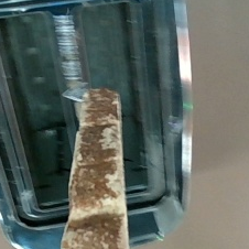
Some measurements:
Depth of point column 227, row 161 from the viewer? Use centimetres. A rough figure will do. 54 centimeters.
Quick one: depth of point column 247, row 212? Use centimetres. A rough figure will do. 58 centimeters.
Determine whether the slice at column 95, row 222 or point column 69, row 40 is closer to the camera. The slice at column 95, row 222.
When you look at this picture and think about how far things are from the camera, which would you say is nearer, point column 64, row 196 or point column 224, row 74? Point column 64, row 196.
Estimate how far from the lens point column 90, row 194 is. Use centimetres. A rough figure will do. 14 centimeters.
